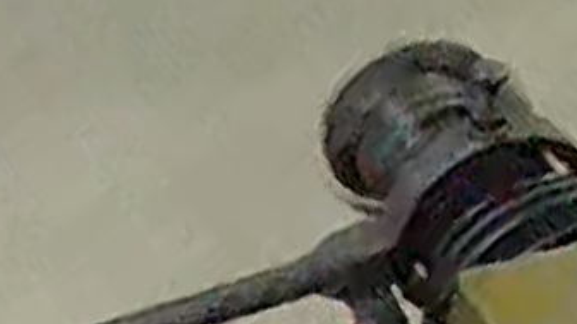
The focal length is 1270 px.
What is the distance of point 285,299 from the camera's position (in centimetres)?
63.9

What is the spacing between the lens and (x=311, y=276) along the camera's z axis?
0.64 meters

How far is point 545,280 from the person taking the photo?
1.741 feet

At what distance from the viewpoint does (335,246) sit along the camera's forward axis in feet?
2.08
